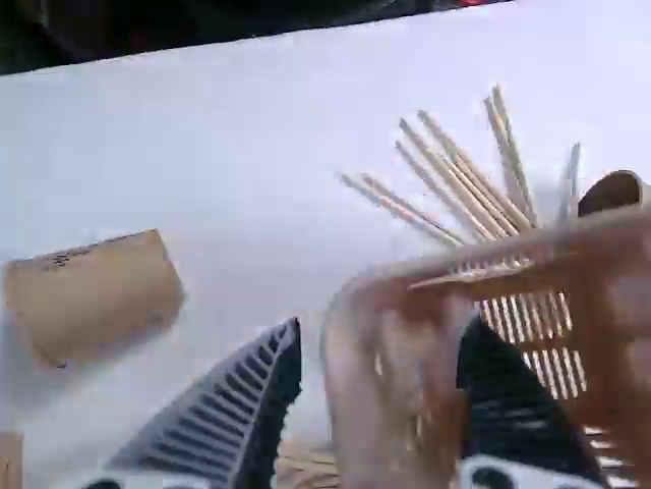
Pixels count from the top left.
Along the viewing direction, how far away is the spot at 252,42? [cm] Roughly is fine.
About 41 cm.
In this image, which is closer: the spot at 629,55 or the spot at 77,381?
The spot at 77,381.
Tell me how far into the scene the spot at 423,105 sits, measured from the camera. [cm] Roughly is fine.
About 39 cm.
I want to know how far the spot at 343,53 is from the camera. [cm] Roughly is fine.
About 40 cm.
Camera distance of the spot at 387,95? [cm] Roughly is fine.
About 39 cm.
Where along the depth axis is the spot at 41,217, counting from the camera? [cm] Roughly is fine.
About 35 cm.
